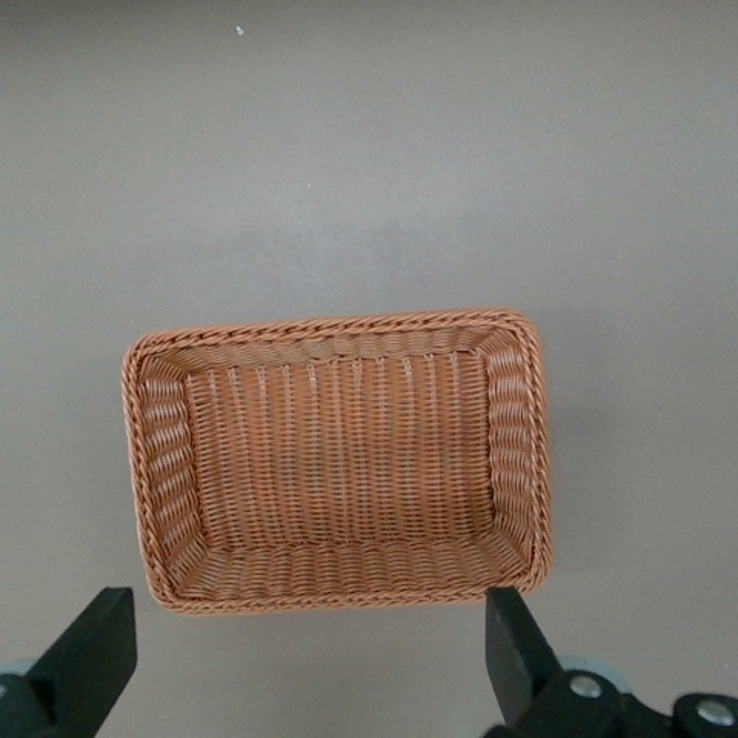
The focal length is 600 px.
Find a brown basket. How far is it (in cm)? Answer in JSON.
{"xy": [332, 462], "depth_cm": 54.6}
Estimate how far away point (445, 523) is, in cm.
54.9
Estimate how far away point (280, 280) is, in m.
0.540
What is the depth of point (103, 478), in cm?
55.9
